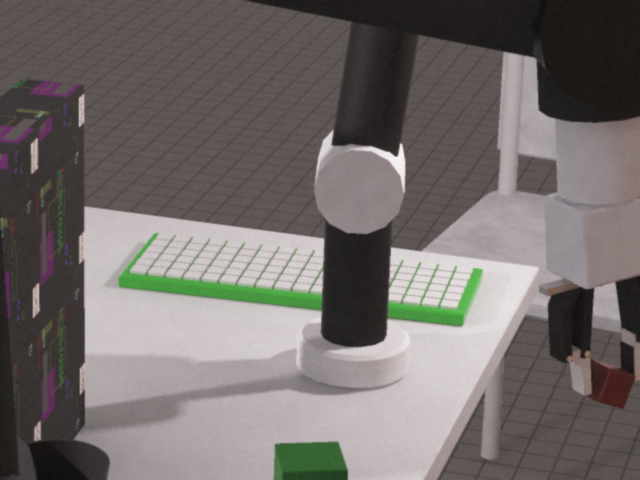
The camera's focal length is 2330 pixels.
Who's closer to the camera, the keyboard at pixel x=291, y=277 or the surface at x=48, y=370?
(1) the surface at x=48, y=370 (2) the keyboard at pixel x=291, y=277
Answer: 1
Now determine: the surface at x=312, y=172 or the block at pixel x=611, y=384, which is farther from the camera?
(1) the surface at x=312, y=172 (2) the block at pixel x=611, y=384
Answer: 1
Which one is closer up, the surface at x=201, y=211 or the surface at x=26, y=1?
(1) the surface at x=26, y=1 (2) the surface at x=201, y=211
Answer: 2
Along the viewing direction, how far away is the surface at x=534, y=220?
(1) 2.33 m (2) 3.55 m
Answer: 2
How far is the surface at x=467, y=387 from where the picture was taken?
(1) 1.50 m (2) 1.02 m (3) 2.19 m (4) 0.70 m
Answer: 3
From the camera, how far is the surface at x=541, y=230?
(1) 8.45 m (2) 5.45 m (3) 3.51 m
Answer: 3
